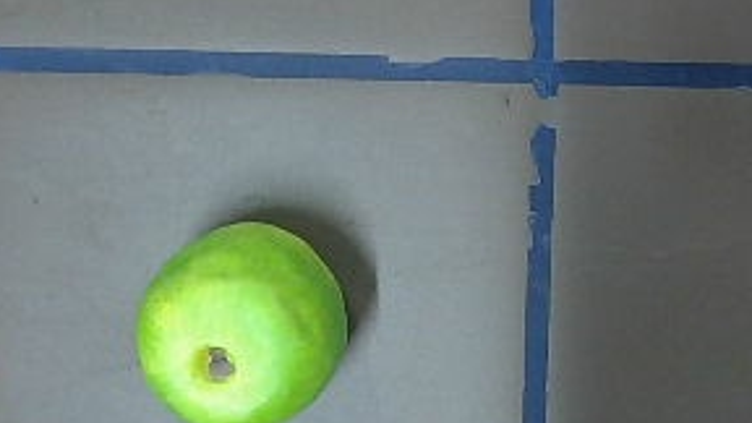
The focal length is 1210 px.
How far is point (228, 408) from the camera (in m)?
0.45
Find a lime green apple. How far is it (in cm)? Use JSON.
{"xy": [246, 314], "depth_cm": 44.3}
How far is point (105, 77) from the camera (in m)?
0.49
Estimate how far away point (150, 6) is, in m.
0.49
